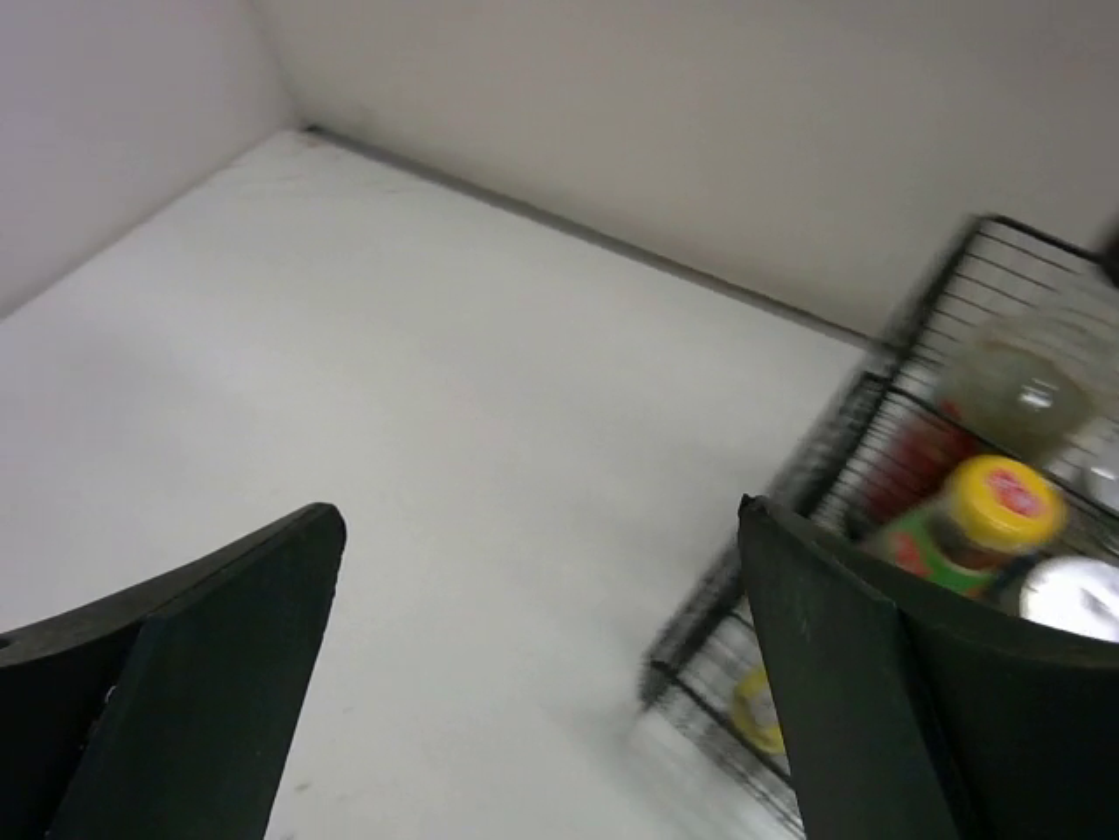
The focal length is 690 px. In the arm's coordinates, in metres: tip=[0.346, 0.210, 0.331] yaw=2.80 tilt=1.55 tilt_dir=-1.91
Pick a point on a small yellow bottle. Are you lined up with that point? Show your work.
Small yellow bottle: pixel (752, 704)
Spot straight below the gripper: (581, 799)
Gap right in the image ≈ 0.088 m
Gap up in the image ≈ 0.028 m
Image right, in the arm's axes = (cos(yaw), sin(yaw)) = (cos(2.80), sin(2.80)) = (-0.942, 0.335)
Image up, in the arm's axes = (-sin(yaw), cos(yaw)) = (-0.335, -0.942)
Move = gap right × image right + gap up × image up = 0.088 × (-0.942, 0.335) + 0.028 × (-0.335, -0.942) = (-0.092, 0.003) m
Target = tip + move = (0.346, 0.210) + (-0.092, 0.003) = (0.254, 0.213) m
Length of the move = √((-0.092)² + 0.003²) = 0.092 m
Lined up (within 0.02 m)? 0.092 ≥ 0.02, so no
